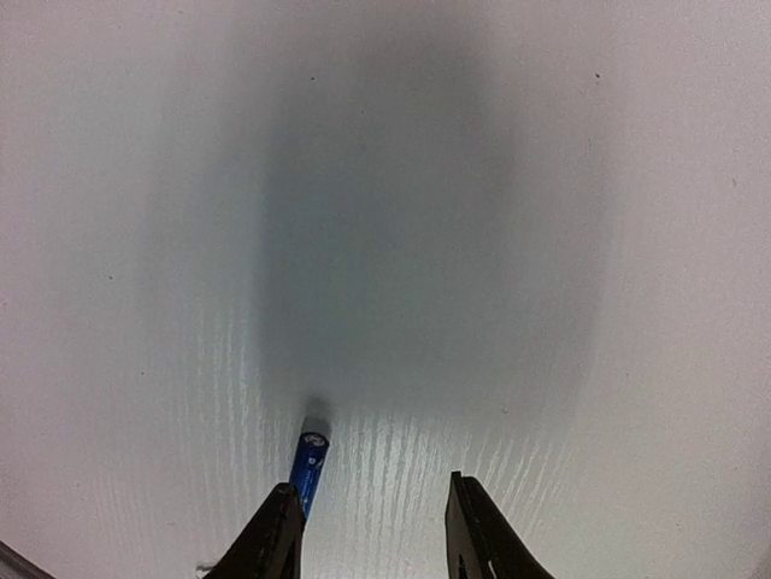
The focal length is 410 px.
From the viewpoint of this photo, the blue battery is 128 mm away.
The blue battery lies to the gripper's left.
